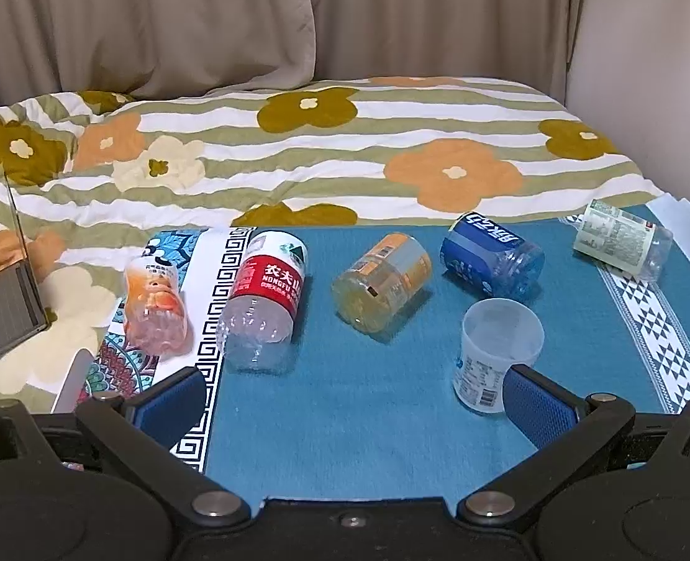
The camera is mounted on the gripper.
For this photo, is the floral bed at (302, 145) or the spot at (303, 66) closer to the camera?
The floral bed at (302, 145)
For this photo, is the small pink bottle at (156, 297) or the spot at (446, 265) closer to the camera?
The small pink bottle at (156, 297)
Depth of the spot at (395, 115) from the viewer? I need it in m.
Approximately 1.090 m
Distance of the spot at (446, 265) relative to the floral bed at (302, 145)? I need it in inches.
Approximately 26.3 in
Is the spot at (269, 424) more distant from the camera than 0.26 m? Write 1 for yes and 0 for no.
1
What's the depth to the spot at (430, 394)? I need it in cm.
Approximately 36.2 cm
